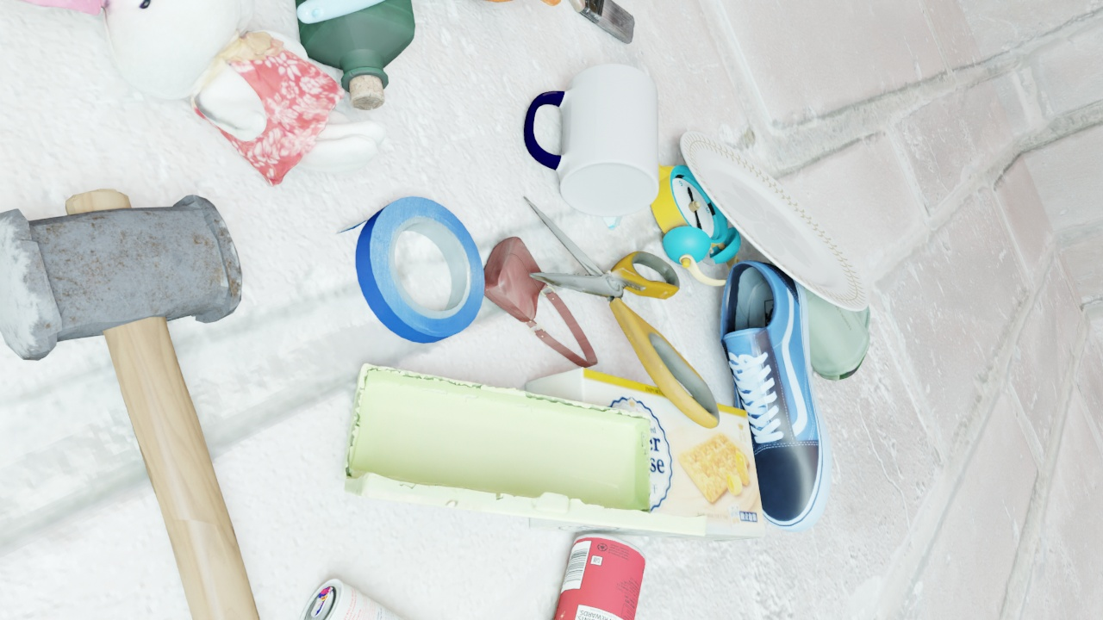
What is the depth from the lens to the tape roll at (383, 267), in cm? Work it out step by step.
Edge pixels: (419, 197), (420, 343)
Real size across the view ≈ 9.4 cm
Apparent size = √((420 − 419)² + (343 − 197)²) = 146 px
Focal length ≈ 790 px
Depth = focal length × real size / apparent size = 790 × 9.4 / 146 = 50.9 cm
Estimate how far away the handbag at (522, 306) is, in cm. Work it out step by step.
Edge pixels: (501, 240), (587, 367)
Real size across the view ≈ 11.2 cm
Apparent size = √((587 − 501)² + (367 − 240)²) = 153 px
Depth = focal length × real size / apparent size = 790 × 11.2 / 153 = 57.8 cm
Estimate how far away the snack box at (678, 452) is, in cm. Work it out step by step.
Edge pixels: (524, 389), (752, 451)
Real size across the view ≈ 17.5 cm
Apparent size = √((752 − 524)² + (451 − 389)²) = 236 px
Depth = focal length × real size / apparent size = 790 × 17.5 / 236 = 58.6 cm
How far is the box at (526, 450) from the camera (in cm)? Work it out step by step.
Edge pixels: (345, 466), (706, 519)
Real size across the view ≈ 20.5 cm
Apparent size = √((706 − 345)² + (519 − 466)²) = 365 px
Depth = focal length × real size / apparent size = 790 × 20.5 / 365 = 44.4 cm
